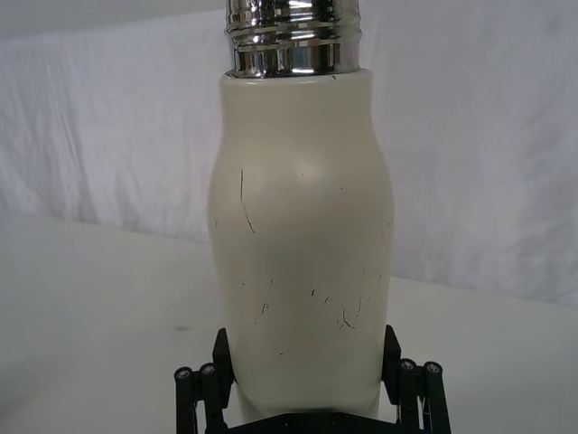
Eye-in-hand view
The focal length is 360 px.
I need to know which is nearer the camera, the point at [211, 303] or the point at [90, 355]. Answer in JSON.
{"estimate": "point at [90, 355]"}
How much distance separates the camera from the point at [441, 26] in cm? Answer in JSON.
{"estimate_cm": 36.2}
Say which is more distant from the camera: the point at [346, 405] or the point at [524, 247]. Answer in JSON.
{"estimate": "point at [524, 247]"}
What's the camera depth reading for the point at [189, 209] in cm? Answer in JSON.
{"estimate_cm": 59.1}
